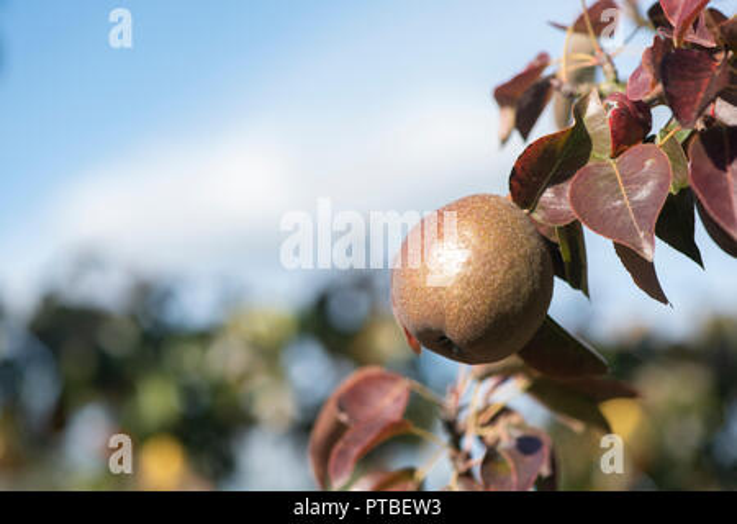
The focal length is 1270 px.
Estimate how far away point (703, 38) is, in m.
0.471
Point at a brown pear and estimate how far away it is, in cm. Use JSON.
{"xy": [472, 280], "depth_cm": 48.6}
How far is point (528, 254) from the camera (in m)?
0.486
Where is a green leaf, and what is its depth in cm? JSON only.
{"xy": [560, 352], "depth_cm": 53.6}
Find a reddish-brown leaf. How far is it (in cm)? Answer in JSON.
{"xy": [354, 411], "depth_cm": 62.1}
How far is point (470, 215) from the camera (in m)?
0.495
